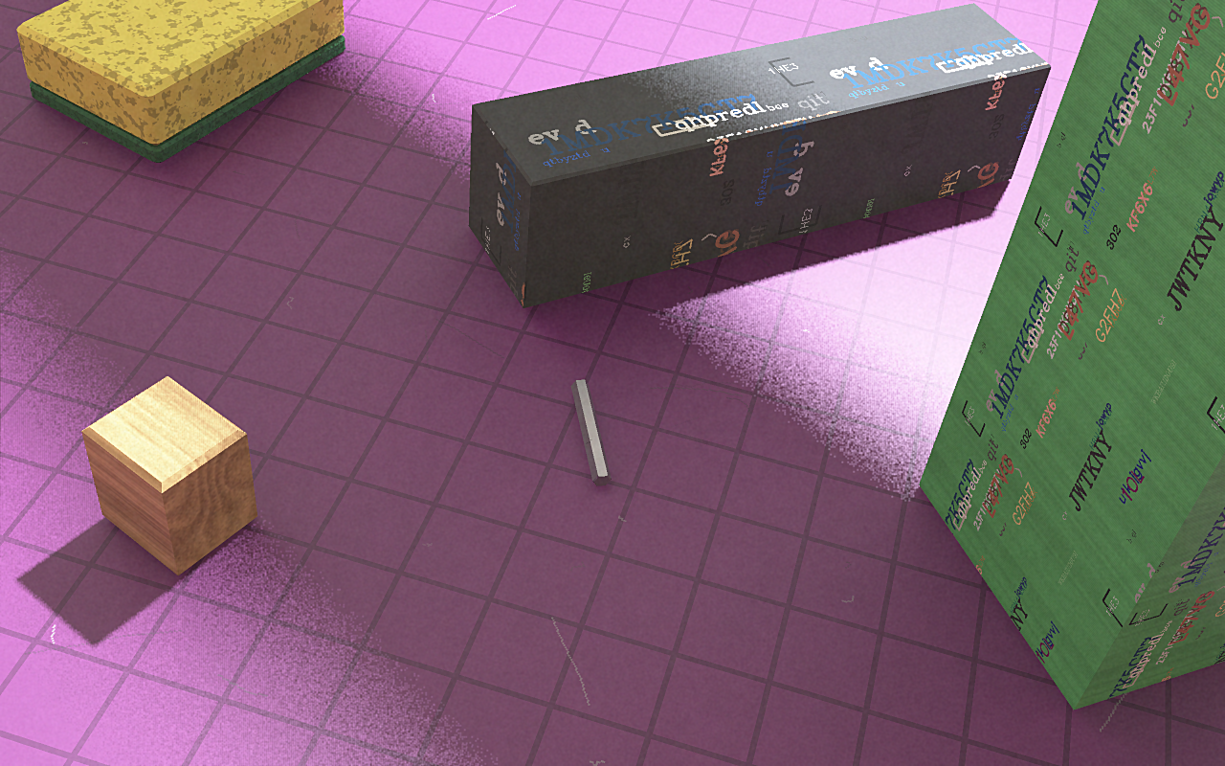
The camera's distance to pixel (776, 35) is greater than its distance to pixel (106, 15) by 8 centimeters.
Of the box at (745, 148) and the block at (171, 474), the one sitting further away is the box.
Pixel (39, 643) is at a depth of 32 centimeters.
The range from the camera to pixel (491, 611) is 34 centimeters.
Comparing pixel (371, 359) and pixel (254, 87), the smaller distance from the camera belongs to pixel (371, 359).
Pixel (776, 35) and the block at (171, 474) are 31 centimeters apart.
